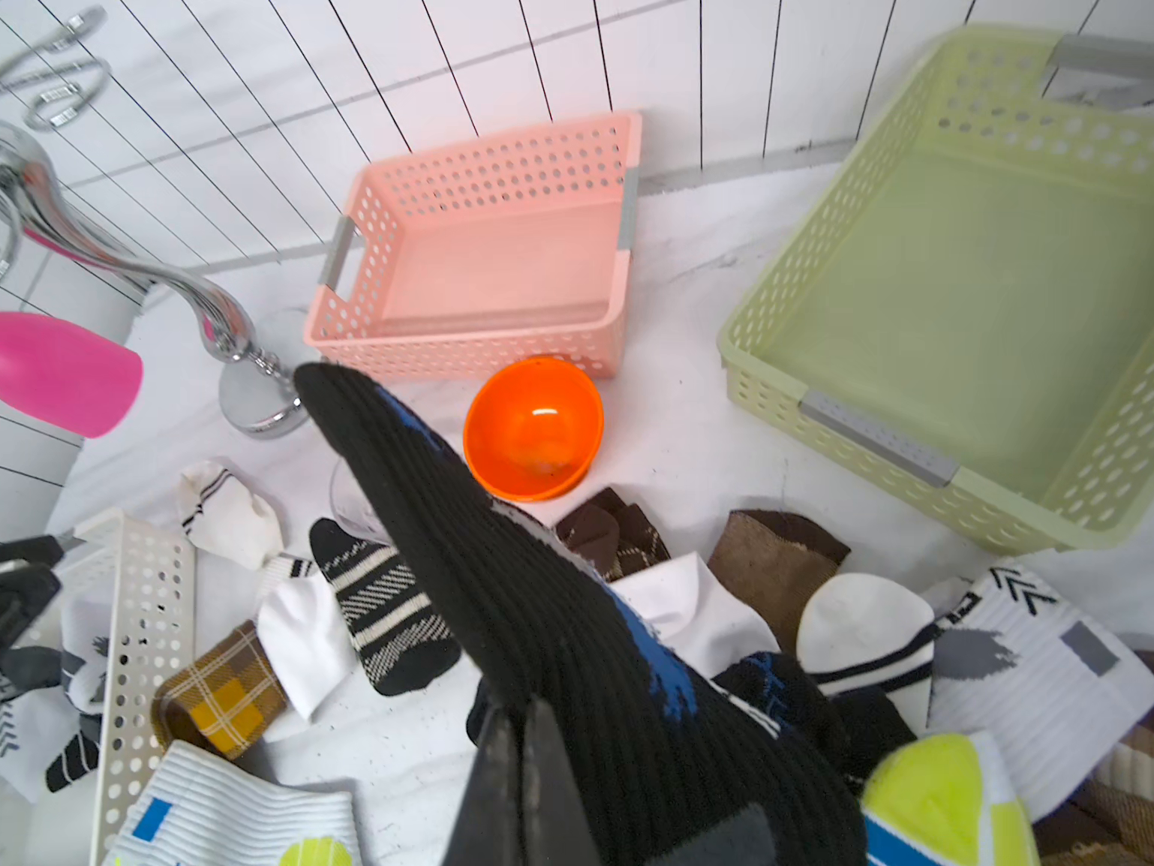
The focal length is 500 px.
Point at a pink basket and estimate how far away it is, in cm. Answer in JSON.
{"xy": [498, 222], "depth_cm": 55.5}
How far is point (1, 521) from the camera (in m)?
0.632
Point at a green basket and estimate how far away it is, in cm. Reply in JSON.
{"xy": [993, 331], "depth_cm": 34.9}
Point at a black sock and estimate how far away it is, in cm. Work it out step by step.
Position in the image: (408, 650)
Endpoints: (330, 519), (426, 685)
Apparent size = √((426 − 330)² + (685 − 519)²) = 192 px
Physical size ≈ 15.6 cm
Distance = focal length × physical size / apparent size = 500 × 15.6 / 192 = 40.6 cm
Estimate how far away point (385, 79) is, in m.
0.473
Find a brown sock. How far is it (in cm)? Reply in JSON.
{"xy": [773, 560], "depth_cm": 33.1}
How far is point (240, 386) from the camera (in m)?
0.571
